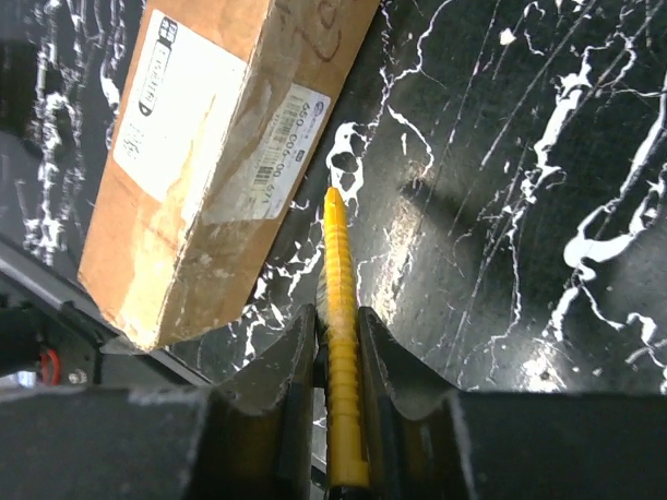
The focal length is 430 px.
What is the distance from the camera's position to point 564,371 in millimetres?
192

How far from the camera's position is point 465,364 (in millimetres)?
215

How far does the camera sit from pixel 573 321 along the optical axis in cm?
18.8

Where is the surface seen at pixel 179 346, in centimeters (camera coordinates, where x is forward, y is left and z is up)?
(32.8, 11.8, -7.4)

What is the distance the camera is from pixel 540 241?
192 mm

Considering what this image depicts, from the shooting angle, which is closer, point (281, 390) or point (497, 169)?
point (281, 390)

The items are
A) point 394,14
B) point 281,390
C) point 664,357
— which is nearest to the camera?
point 281,390

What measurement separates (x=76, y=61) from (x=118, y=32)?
58 millimetres

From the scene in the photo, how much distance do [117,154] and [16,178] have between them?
0.948 ft

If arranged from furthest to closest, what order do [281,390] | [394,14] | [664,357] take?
1. [394,14]
2. [664,357]
3. [281,390]

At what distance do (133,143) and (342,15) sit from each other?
11.7 cm

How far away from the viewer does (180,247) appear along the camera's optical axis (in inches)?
8.09

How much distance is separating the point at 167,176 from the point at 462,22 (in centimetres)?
15.5

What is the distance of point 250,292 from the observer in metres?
0.28

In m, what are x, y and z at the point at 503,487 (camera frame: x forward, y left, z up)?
(0.029, -0.012, -0.017)

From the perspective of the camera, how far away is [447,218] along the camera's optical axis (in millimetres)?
212

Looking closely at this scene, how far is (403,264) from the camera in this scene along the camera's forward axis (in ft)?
0.74

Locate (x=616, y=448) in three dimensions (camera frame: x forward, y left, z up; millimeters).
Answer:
(30, -21, -15)

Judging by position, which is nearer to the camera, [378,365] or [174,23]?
[378,365]

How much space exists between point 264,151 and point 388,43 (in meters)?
0.08

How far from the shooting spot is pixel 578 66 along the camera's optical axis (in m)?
0.18

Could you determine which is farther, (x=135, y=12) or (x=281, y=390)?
(x=135, y=12)

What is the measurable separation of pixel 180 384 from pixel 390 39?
28.3 centimetres
